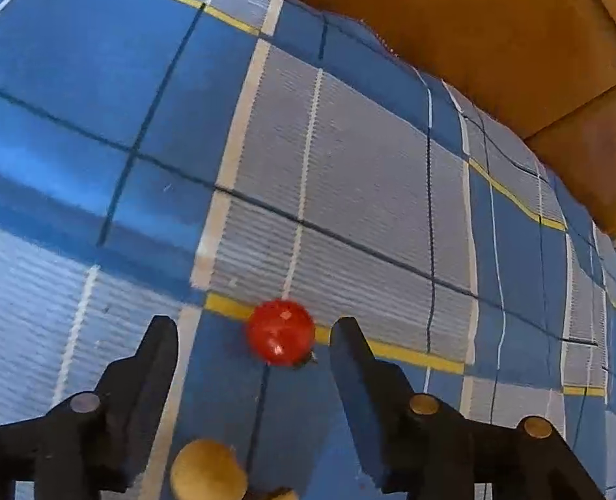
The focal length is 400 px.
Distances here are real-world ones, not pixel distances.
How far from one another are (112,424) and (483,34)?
1.154 ft

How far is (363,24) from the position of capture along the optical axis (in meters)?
0.28

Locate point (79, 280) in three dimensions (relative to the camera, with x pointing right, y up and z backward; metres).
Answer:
(-0.079, -0.012, -0.123)

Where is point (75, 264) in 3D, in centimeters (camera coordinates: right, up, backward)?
(-8.1, -0.6, -12.3)

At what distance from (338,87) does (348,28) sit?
0.07 m

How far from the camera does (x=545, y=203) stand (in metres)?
0.35

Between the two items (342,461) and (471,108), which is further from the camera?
(471,108)

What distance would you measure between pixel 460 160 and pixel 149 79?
0.22 m

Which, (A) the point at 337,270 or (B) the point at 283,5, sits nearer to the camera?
(A) the point at 337,270

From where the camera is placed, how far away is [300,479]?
15.1 centimetres

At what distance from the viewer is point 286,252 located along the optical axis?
0.18 meters

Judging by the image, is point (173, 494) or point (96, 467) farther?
point (173, 494)

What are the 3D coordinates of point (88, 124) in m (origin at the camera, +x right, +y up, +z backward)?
(-0.087, 0.050, -0.137)

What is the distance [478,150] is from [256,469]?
0.28 metres

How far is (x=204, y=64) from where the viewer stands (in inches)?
7.05

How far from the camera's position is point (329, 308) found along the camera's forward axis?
181 mm

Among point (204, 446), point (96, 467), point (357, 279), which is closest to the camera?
point (96, 467)

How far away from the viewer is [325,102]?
218 mm

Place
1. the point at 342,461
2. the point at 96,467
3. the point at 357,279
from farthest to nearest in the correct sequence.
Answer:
the point at 357,279 → the point at 342,461 → the point at 96,467

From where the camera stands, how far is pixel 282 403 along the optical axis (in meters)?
0.16

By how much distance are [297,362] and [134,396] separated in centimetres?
8.5

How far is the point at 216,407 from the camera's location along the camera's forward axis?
0.14 meters
